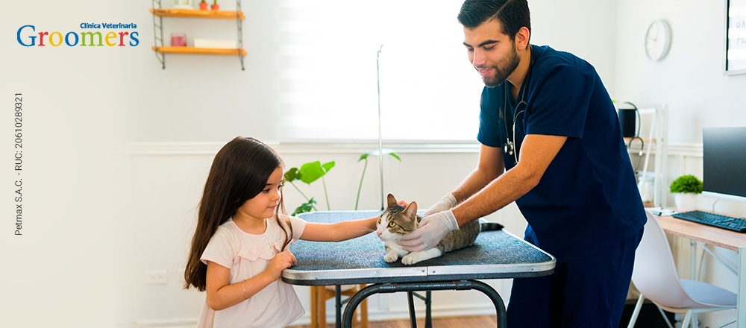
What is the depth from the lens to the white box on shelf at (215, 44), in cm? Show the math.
Edge pixels: (193, 43), (236, 45)
Physical size across the view ≈ 22.2 cm
Size in pixels = sqrt((236 - 193)^2 + (45 - 43)^2) = 43 px
Focal length ≈ 530 px
Depth = focal length * physical size / size in pixels = 530 * 22.2 / 43 = 273.6 cm
